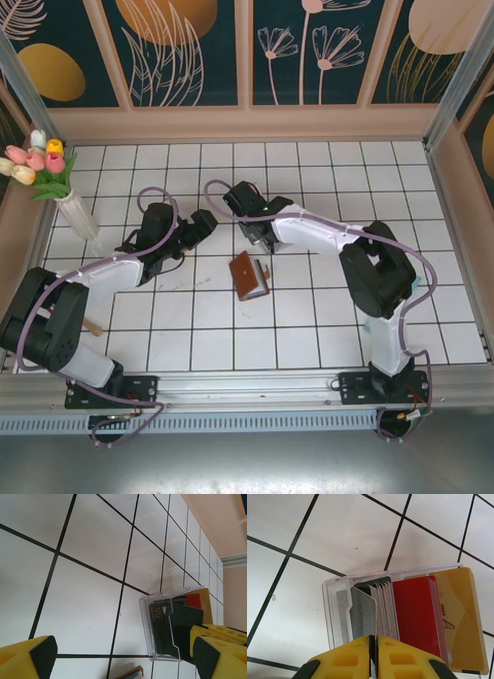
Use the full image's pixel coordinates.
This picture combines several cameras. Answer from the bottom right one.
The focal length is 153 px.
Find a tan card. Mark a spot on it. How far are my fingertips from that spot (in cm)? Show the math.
Where the fingertips would meet: pixel (373, 644), depth ≈ 9.3 cm
Tan card: pixel (457, 617), depth ≈ 12.7 cm
Forward = object depth − fingertip depth = 12.7 − 9.3 = 3.4 cm
Right of the fingertips ≈ 7.1 cm
Down from the fingertips ≈ -1.0 cm
Total distance = √(forward² + right² + down²) = √(3.4² + 7.1² + (-1.0)²) = 7.9 cm
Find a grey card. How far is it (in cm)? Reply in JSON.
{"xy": [363, 611], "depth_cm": 11.1}
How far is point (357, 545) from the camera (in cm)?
17.1
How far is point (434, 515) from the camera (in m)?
0.208
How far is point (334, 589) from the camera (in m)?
0.159
